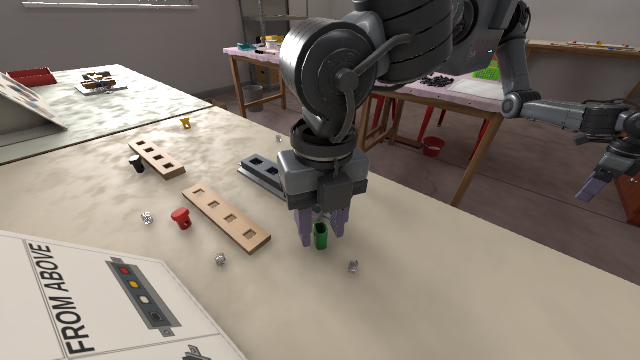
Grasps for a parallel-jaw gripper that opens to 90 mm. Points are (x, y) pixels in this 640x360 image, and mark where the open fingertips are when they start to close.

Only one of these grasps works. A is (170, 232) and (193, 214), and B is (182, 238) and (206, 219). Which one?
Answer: A

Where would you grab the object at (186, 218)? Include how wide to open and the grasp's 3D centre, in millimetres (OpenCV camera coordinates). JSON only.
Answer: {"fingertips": [[172, 231], [195, 216]], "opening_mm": 38, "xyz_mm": [-213, 69, 360]}

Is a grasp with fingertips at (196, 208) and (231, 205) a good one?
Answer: No

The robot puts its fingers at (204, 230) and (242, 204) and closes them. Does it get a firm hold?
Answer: Yes

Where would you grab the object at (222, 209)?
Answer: [[204, 225], [237, 204]]

